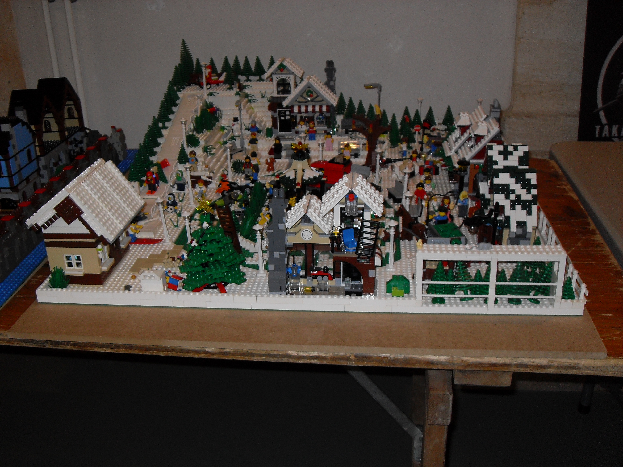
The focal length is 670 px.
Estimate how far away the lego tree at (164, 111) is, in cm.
142.0
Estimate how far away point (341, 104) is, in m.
1.660
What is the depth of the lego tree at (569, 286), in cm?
87.5
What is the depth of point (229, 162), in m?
1.327
